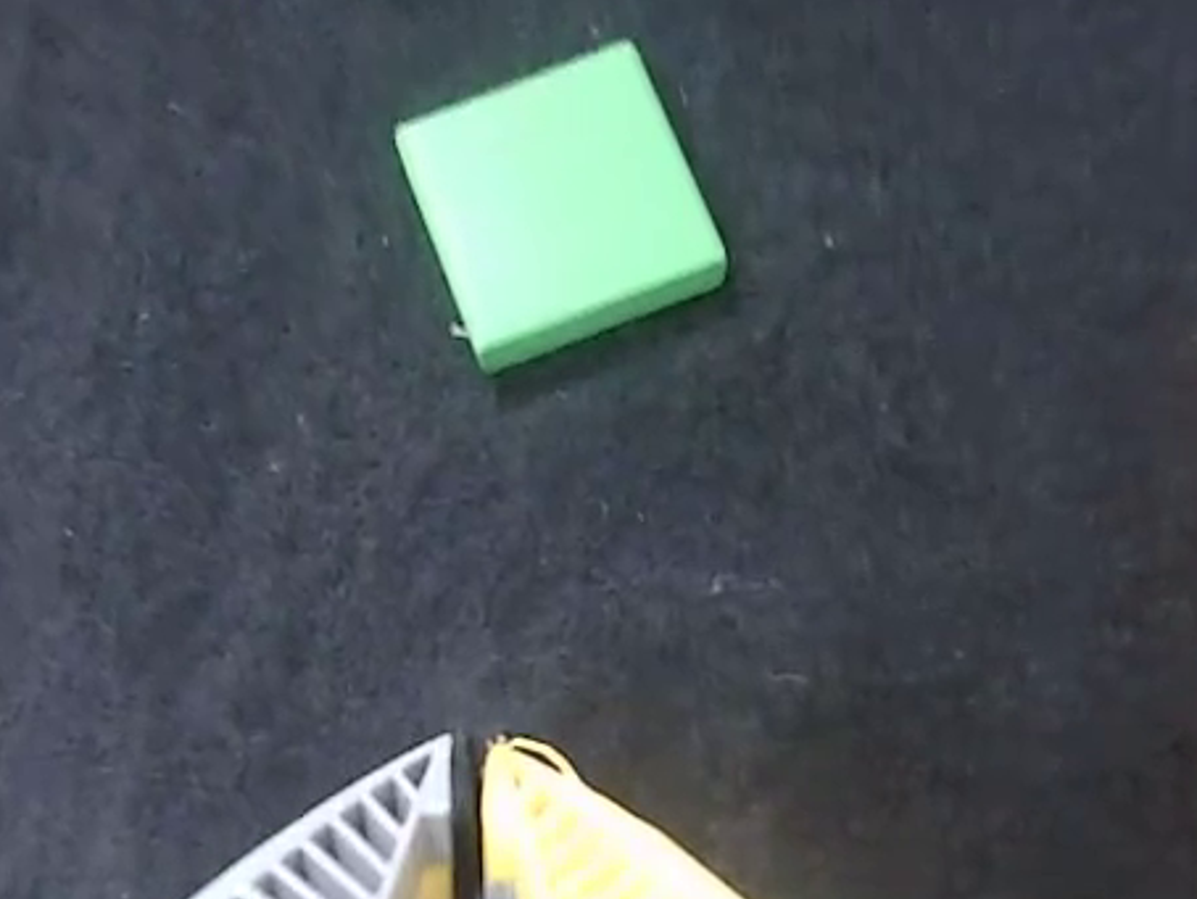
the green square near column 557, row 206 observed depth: 16 cm
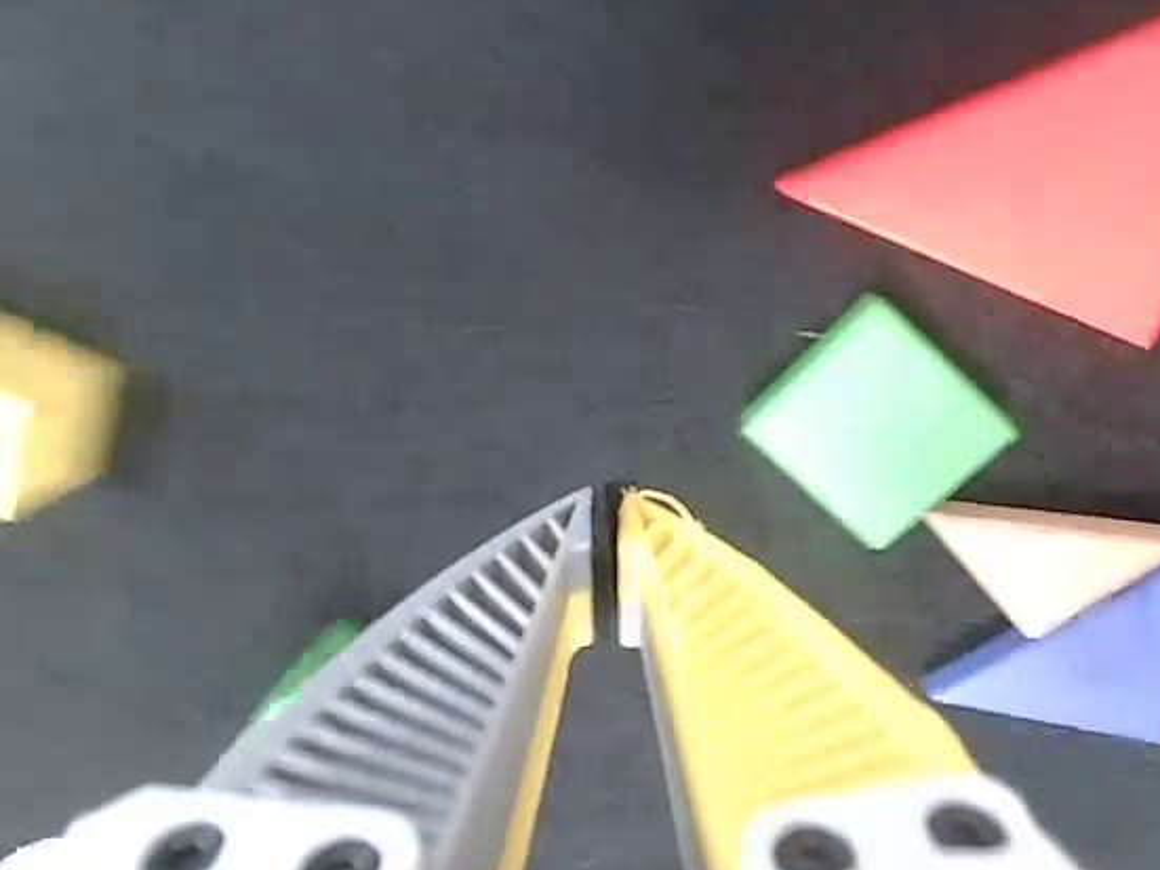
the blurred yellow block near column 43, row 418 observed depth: 18 cm
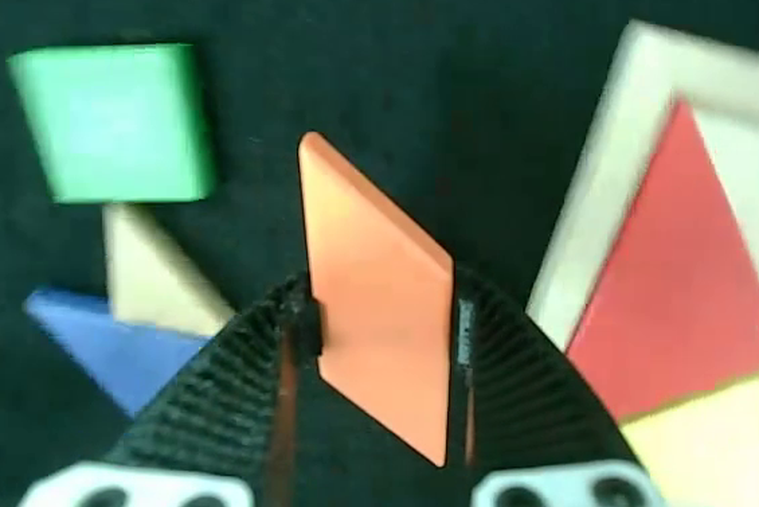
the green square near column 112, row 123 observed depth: 15 cm
